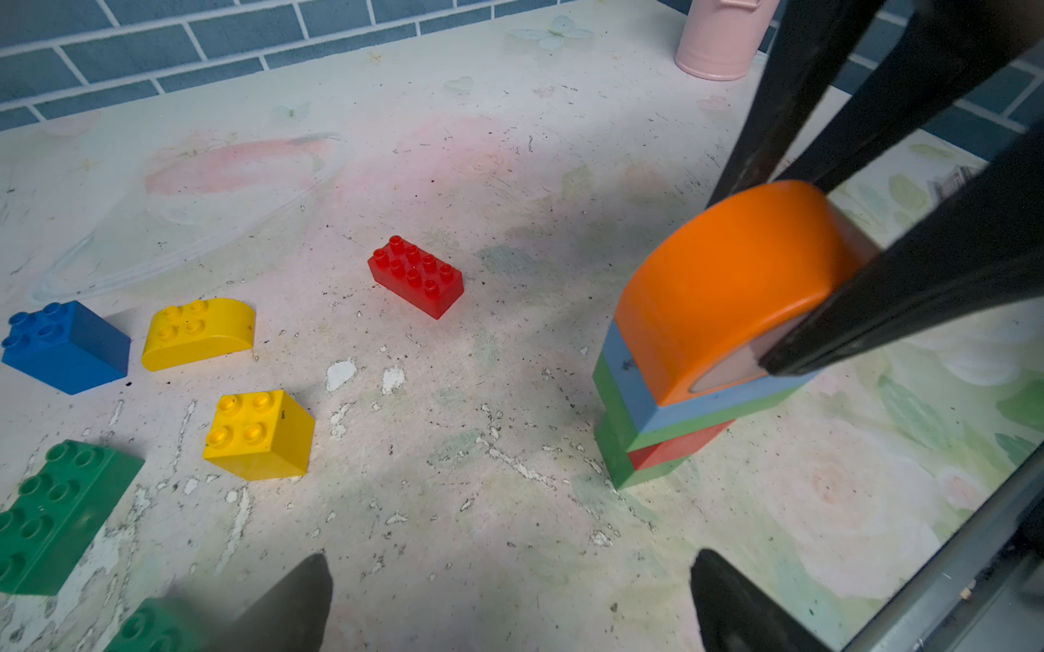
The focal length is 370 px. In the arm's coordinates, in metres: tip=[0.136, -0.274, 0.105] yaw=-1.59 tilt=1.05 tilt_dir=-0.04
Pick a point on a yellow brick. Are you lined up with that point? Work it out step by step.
Yellow brick: pixel (259, 440)
Spot straight below the gripper: (503, 579)
Gap right in the image ≈ -0.117 m
Gap up in the image ≈ 0.053 m
Image right, in the arm's axes = (cos(yaw), sin(yaw)) = (cos(-1.59), sin(-1.59)) = (-0.019, -1.000)
Image up, in the arm's axes = (-sin(yaw), cos(yaw)) = (1.000, -0.019)
Move = gap right * image right + gap up * image up = -0.117 * (-0.019, -1.000) + 0.053 * (1.000, -0.019) = (0.055, 0.116) m
Target = tip + move = (0.136, -0.274) + (0.055, 0.116) = (0.191, -0.158) m
Distance to move = sqrt(0.055^2 + 0.116^2) = 0.128 m
Lined up (within 0.02 m)? 0.128 >= 0.02, so no
